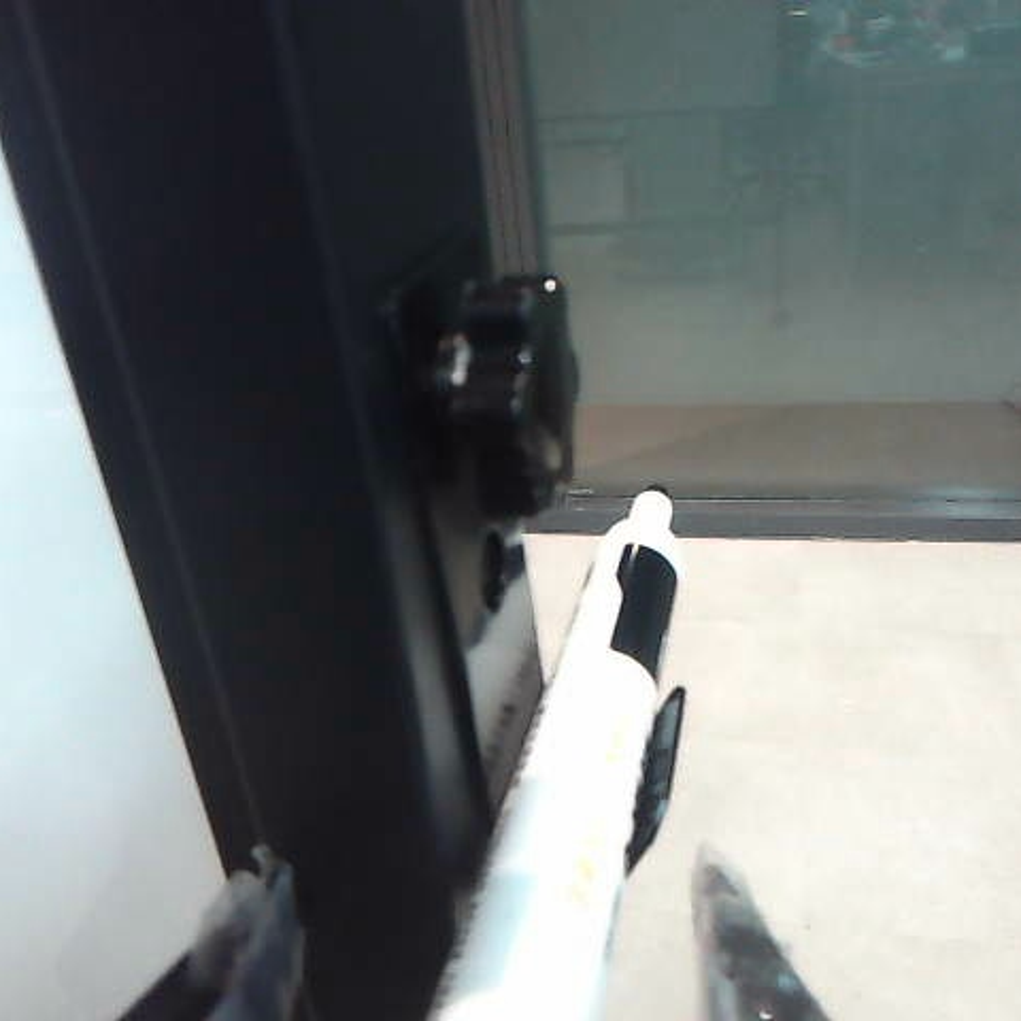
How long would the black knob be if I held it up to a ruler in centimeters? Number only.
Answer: 2.3
